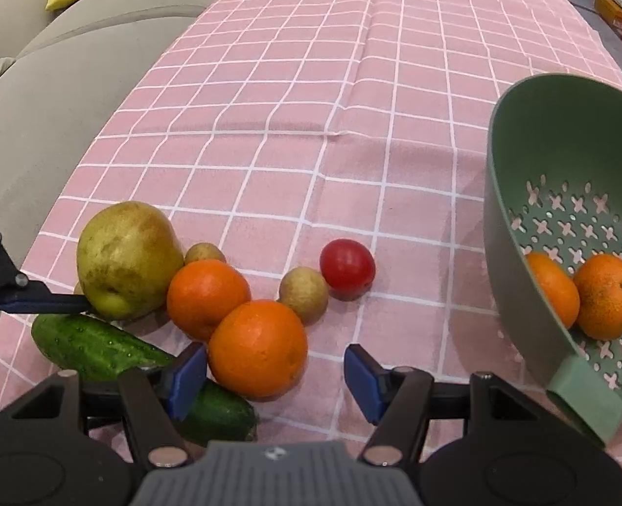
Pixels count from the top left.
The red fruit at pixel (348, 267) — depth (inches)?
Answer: Approx. 7.2 in
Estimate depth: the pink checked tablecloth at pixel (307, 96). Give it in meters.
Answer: Approx. 0.291 m
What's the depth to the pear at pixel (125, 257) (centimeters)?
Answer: Approx. 16.1 cm
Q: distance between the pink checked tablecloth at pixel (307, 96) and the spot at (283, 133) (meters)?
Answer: Approx. 0.051 m
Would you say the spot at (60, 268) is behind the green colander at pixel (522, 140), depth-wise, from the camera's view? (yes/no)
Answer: Yes
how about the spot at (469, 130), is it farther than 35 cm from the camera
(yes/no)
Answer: No
